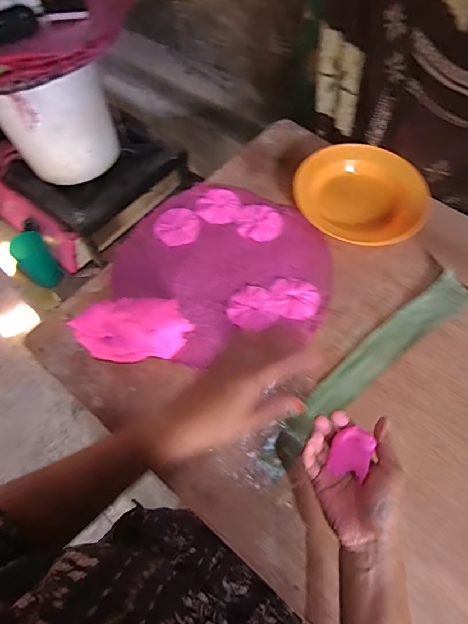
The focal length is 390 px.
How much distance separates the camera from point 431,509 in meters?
0.482

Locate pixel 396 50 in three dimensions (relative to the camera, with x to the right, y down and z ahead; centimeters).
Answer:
(24.2, -38.9, 58.0)

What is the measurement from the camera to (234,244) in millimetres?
653

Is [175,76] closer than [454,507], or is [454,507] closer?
[454,507]

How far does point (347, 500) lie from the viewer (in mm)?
408

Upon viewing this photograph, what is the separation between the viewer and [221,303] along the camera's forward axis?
0.611 meters

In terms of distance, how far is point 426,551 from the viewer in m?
0.465

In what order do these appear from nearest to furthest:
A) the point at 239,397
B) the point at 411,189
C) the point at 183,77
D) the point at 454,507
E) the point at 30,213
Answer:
the point at 239,397, the point at 454,507, the point at 411,189, the point at 30,213, the point at 183,77

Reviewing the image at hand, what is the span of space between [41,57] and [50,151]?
211 millimetres

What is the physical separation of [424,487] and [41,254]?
82.7 cm

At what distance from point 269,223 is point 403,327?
0.276 metres

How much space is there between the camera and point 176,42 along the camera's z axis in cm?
107.1

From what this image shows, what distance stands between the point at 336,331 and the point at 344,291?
0.229ft

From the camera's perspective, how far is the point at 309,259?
25.29 inches

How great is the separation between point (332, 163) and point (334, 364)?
0.362 metres

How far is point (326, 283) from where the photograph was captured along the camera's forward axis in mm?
622

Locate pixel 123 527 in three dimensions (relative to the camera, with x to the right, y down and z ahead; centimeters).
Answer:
(-12.9, 25.1, 45.5)

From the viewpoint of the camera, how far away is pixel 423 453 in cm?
51.1

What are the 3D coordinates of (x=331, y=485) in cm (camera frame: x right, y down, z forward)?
(10.6, 18.8, 42.3)

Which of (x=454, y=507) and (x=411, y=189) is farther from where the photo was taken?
(x=411, y=189)

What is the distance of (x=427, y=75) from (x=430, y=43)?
0.140ft

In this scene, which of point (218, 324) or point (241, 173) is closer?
point (218, 324)

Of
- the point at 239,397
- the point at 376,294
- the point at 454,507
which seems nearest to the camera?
the point at 239,397
